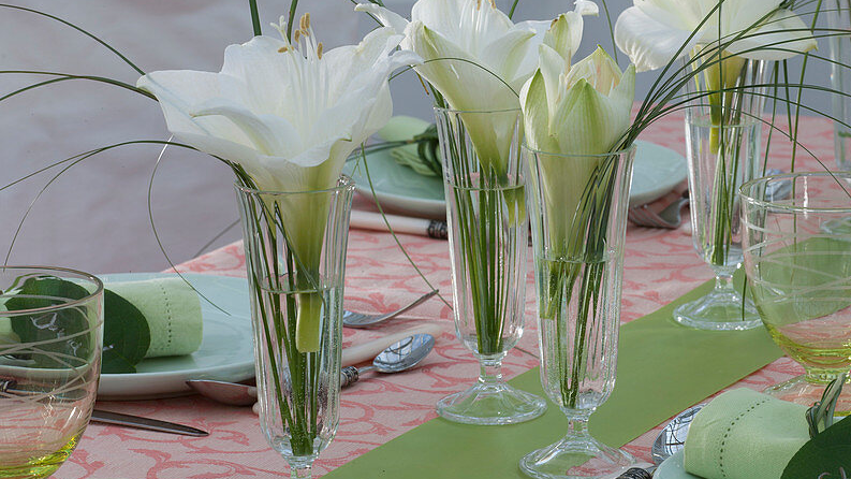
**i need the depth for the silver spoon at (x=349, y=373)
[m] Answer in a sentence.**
The silver spoon at (x=349, y=373) sits 1.266m from the camera.

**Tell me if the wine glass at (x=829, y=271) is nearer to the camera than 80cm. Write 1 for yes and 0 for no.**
0

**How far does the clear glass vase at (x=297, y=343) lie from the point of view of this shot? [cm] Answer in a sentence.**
The camera is separated from the clear glass vase at (x=297, y=343) by 103.9cm.

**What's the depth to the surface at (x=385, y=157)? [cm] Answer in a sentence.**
The surface at (x=385, y=157) lies at roughly 171.6cm from the camera.

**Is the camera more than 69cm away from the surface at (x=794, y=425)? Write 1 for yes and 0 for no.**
1

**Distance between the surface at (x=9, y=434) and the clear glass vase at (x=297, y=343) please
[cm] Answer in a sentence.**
A string stretched from the surface at (x=9, y=434) to the clear glass vase at (x=297, y=343) would measure 15.2cm.

